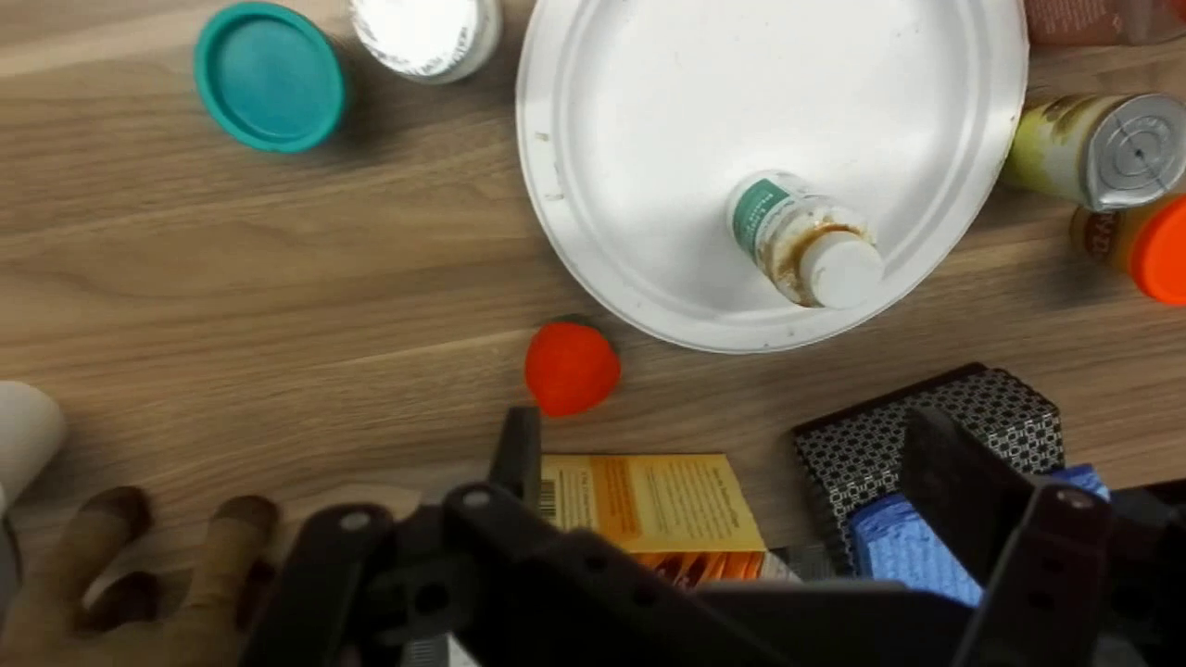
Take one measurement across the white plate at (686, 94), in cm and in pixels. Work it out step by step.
Real size ≈ 21.5 cm
Opposite edges: (525, 176), (996, 176)
Size in the image = 996 - 525 = 471 px
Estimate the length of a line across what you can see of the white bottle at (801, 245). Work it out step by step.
Real size ≈ 3.8 cm
Opposite edges: (776, 287), (830, 197)
Size in the image = sqrt((830 - 776)^2 + (287 - 197)^2) = 105 px
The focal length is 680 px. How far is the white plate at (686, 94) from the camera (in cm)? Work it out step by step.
Distance = focal length * real size / size in the image = 680 * 21.5 / 471 = 31.0 cm
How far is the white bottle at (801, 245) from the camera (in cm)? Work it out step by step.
Distance = focal length * real size / size in the image = 680 * 3.8 / 105 = 24.6 cm
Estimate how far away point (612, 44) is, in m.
0.293
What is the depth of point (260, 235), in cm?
31.8
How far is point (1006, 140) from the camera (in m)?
0.305
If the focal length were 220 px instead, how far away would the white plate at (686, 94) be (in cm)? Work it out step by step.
Distance = focal length * real size / size in the image = 220 * 21.5 / 471 = 10.0 cm
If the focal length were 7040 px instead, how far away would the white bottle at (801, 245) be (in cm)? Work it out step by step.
Distance = focal length * real size / size in the image = 7040 * 3.8 / 105 = 254.8 cm
